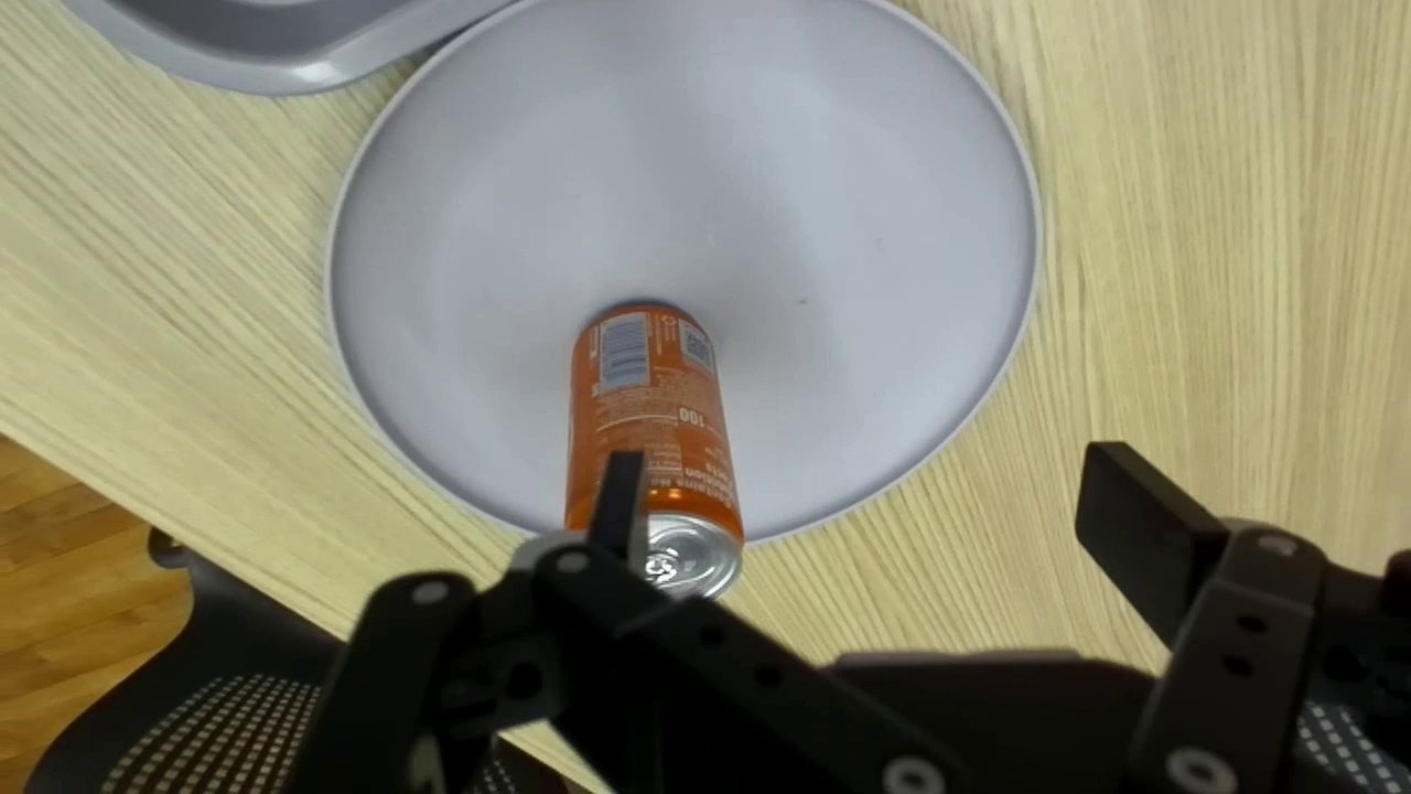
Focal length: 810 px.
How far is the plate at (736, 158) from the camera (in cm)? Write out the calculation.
True span ≈ 25.7 cm
Opposite edges: (327, 270), (1036, 270)
Apparent span = 1036 - 327 = 709 px
Distance = focal length × true span / apparent span = 810 × 25.7 / 709 = 29.4 cm
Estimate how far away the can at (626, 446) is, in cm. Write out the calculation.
True span ≈ 5.3 cm
Opposite edges: (569, 444), (728, 451)
Apparent span = √((728 - 569)² + (451 - 444)²) = 159 px
Distance = focal length × true span / apparent span = 810 × 5.3 / 159 = 27.0 cm
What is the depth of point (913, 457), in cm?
37.8
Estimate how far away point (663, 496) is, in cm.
23.5
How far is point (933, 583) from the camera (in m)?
0.47
